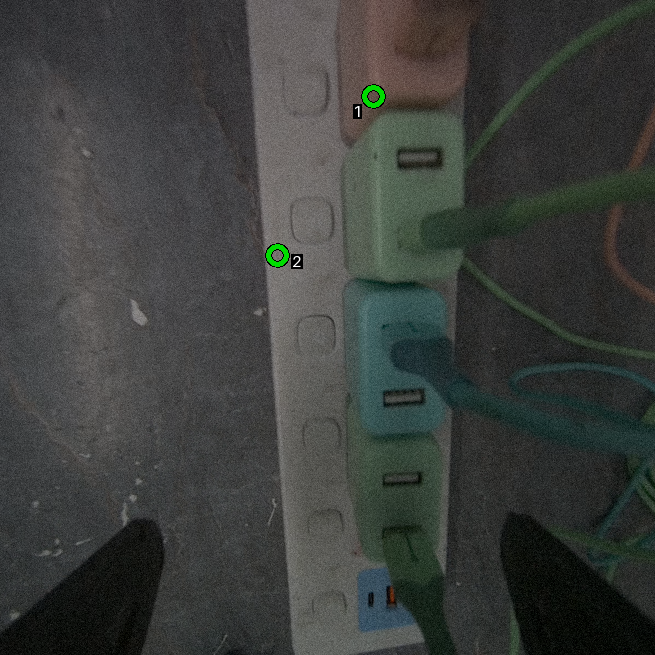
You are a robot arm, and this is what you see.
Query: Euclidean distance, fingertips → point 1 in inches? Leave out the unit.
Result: 4.1
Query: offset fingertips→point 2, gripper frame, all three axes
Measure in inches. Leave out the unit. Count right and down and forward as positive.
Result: (-0.7, -1.8, +2.9)
